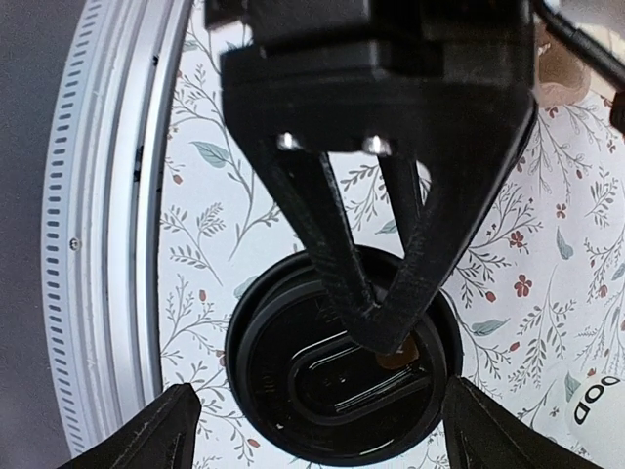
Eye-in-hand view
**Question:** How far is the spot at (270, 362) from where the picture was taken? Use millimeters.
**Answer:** 107mm

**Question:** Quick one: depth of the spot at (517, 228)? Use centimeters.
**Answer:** 21.5cm

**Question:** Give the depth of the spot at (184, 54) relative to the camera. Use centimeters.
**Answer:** 23.0cm

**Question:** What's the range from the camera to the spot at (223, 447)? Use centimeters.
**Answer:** 23.2cm

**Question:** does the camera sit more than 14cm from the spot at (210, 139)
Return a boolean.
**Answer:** true

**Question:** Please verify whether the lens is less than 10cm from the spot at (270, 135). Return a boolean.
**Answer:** true

